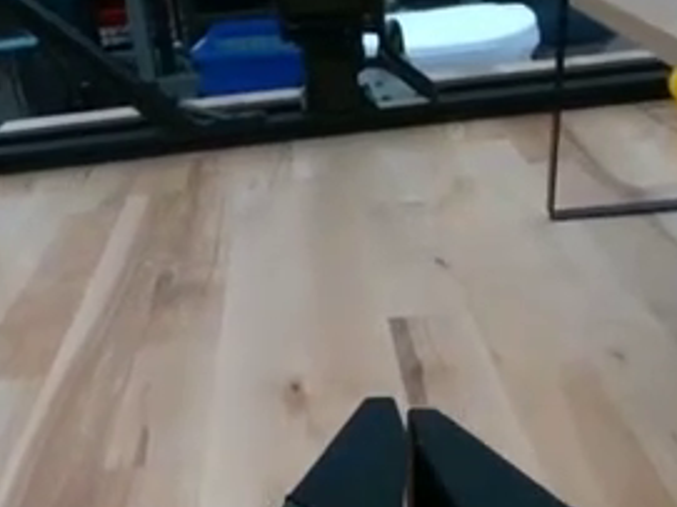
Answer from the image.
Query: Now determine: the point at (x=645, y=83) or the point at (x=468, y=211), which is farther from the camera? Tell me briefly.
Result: The point at (x=645, y=83) is farther.
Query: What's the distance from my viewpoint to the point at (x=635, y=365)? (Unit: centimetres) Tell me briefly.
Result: Estimated at 37.2cm.
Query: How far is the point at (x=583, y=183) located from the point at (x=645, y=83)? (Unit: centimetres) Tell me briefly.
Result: approx 21.1cm
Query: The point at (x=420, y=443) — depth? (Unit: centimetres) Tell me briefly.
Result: About 9.0cm.
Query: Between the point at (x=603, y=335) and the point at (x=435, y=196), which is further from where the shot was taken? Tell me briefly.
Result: The point at (x=435, y=196) is the more distant one.
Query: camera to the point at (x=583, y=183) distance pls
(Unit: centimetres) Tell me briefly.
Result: I'd estimate 57.6cm.
